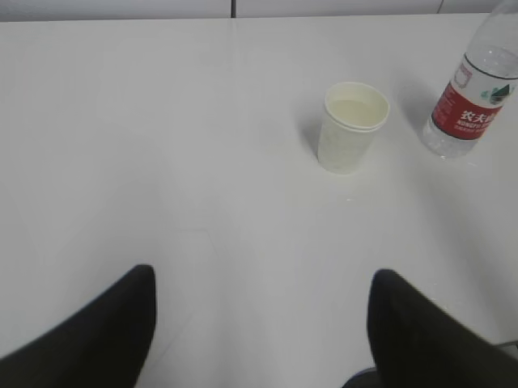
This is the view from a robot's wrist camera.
In the wrist camera view, aligning the jaws with the bottle @ (474, 101) takes a move of 22.3 centimetres to the right and 0.4 centimetres up.
The sideways correction needed to align the end effector with the cup @ (352, 128) is 9.0 centimetres to the right.
The camera sees the cup @ (352, 128) at a depth of 40.7 centimetres.
